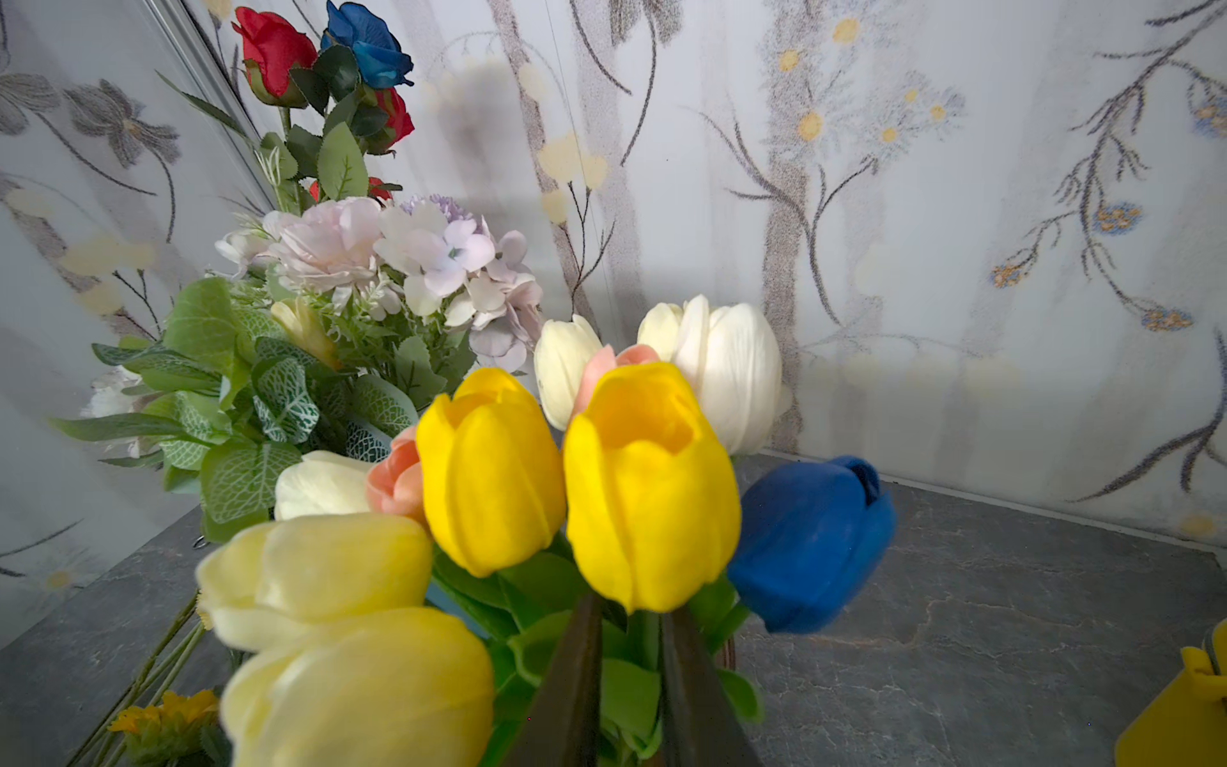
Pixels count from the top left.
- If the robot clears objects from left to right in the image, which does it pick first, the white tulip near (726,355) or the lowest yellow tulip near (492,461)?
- the lowest yellow tulip
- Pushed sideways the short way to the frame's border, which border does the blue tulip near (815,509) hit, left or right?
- right
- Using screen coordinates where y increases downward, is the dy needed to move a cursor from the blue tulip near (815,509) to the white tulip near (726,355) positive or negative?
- negative
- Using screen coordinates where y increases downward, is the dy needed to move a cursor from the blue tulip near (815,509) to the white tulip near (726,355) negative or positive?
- negative
